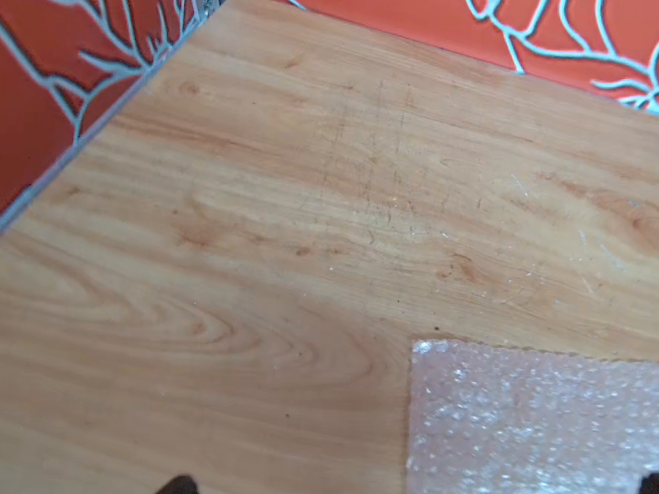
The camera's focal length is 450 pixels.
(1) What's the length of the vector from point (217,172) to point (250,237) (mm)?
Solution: 63
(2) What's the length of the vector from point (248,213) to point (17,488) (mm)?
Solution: 180
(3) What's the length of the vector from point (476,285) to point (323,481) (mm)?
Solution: 150
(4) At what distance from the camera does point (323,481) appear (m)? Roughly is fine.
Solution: 0.23
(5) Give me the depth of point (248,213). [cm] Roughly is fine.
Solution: 33
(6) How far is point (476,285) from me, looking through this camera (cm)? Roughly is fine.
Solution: 30
